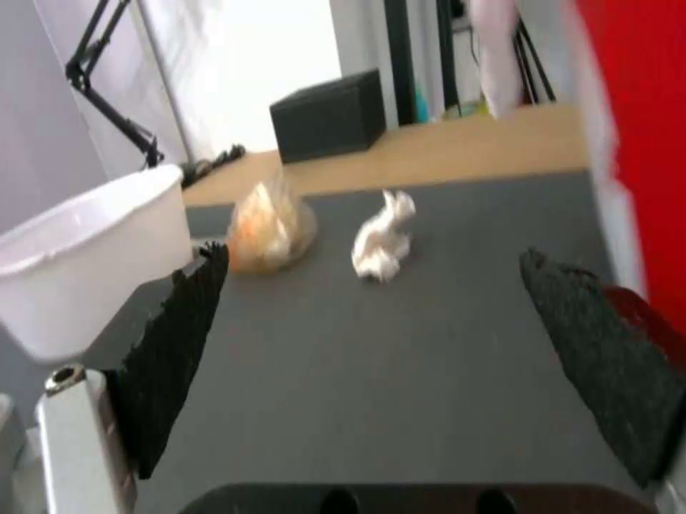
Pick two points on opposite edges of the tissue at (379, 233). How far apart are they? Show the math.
Real size ≈ 5.5 cm
Opposite edges: (361, 224), (410, 248)
Size in the image = √((410 − 361)² + (248 − 224)²) = 55 px
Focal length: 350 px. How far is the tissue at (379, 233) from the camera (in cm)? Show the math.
Distance from the camera = focal length × real size / size in the image = 350 × 5.5 / 55 = 35.0 cm
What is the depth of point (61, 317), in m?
0.334
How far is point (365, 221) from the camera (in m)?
0.426
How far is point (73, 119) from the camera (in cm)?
113.1
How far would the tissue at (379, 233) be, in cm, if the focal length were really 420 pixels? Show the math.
Distance from the camera = focal length × real size / size in the image = 420 × 5.5 / 55 = 42.0 cm
